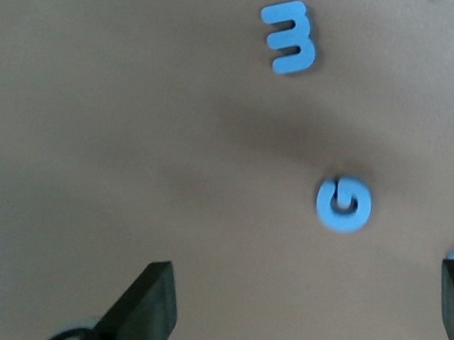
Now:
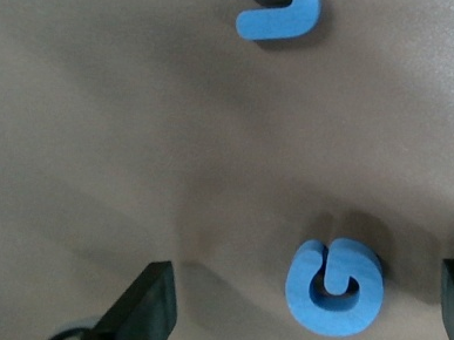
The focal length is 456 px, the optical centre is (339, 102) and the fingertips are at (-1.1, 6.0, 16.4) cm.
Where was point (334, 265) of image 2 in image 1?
[342, 190]
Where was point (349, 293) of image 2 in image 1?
[352, 207]
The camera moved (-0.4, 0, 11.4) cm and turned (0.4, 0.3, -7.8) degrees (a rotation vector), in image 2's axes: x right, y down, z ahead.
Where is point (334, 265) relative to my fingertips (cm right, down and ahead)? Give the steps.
Match in image 1: (342, 190)
Lens distortion: small
With the camera's turn undone = (342, 190) rotated by (-0.4, -0.3, 7.8) degrees = (327, 193)
Parallax in y = 193 − 265 = -72 px
Pixels from centre = 193 − 102 = 91 px
Depth = (focal length × move down − pixels from centre × move ahead) / parallax = (456 × 0 − 91 × 11.4) / (-72) = (0 − 1037.4) / (-72) = -1037.4 / (-72) = 14.4 cm
Right of the camera = (x − centre x) × depth / focal length = (334 − 339) × 14.4 / 456 = -0.2 cm
Down from the camera = (y − centre y) × depth / focal length = (265 − 102) × 14.4 / 456 = 5.1 cm
Offset = (right, down, depth) − fingertips = (-0.2, 5.1, 14.4) − (-1.1, 6.0, 16.4) = (0.9, -0.9, -2.0) cm
Is that point where the fingertips would close? maybe
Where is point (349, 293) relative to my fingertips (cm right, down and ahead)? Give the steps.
Match in image 1: (352, 207)
Lens distortion: small
With the camera's turn undone = (352, 207) rotated by (-0.4, -0.3, 7.8) degrees = (335, 211)
Parallax in y = 211 − 293 = -82 px
Pixels from centre = 211 − 102 = 109 px
Depth = (focal length × move down − pixels from centre × move ahead) / parallax = (456 × 0 − 109 × 11.4) / (-82) = (0 − 1242.6) / (-82) = -1242.6 / (-82) = 15.2 cm
Right of the camera = (x − centre x) × depth / focal length = (349 − 339) × 15.2 / 456 = 0.3 cm
Down from the camera = (y − centre y) × depth / focal length = (293 − 102) × 15.2 / 456 = 6.4 cm
Offset = (right, down, depth) − fingertips = (0.3, 6.4, 15.2) − (-1.1, 6.0, 16.4) = (1.4, 0.4, -1.2) cm
Is that point where the fingertips would close? yes
